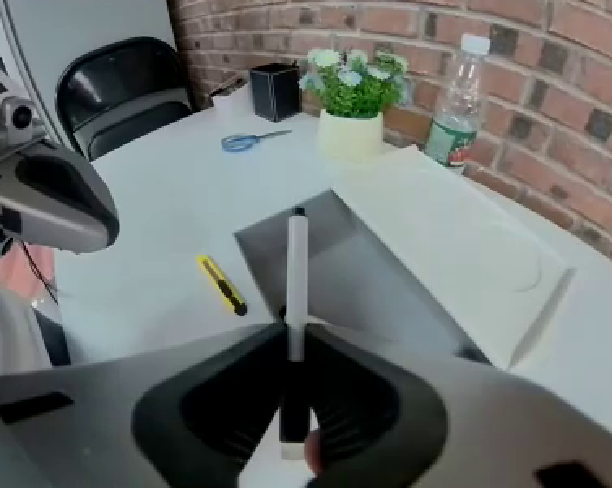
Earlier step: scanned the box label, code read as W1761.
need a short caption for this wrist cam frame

Gripper holding a marker over an open box

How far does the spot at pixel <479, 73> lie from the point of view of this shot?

207 mm

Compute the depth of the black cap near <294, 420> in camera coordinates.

110 mm

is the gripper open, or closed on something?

It's closed on a white and black marker.

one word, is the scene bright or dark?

Bright

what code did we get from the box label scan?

The box label code was W1761.

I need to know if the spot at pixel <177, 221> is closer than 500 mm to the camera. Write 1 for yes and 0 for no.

1

